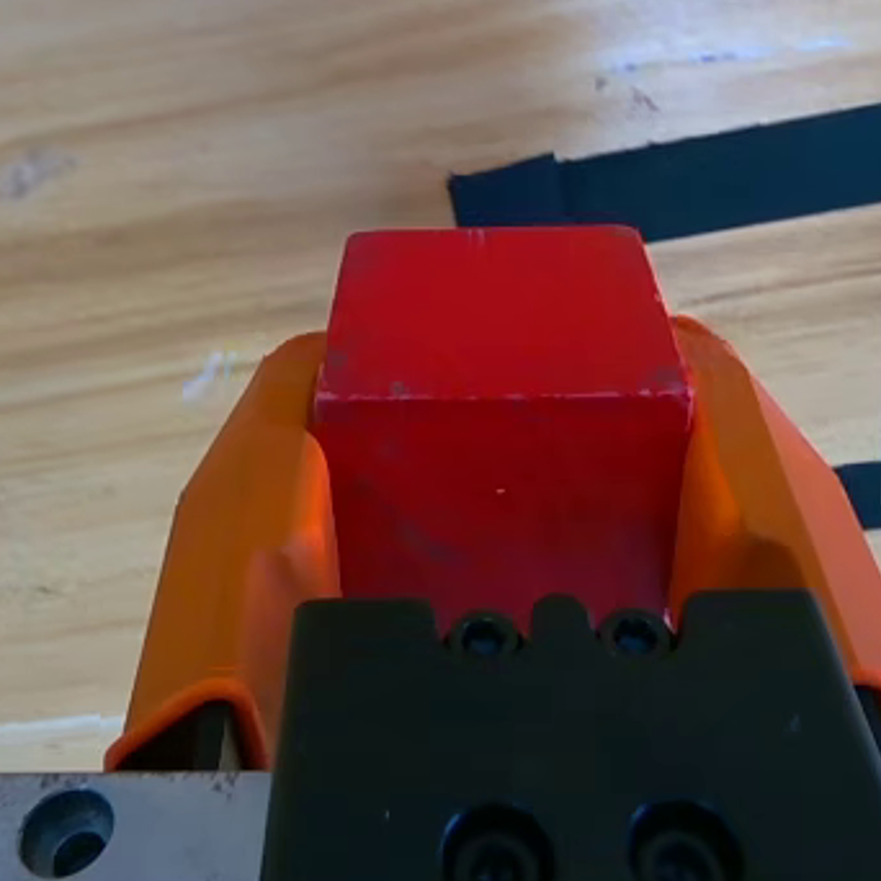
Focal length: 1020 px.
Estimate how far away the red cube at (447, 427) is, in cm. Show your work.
True span ~ 4.0 cm
Edge pixels: (315, 431), (691, 420)
Span in pixels = sqrt((691 - 315)**2 + (431 - 420)**2) = 376 px
Depth = focal length * true span / span in pixels = 1020 * 4.0 / 376 = 10.9 cm
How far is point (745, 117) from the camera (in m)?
0.182
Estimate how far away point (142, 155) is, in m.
0.187
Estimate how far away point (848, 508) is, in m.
0.102
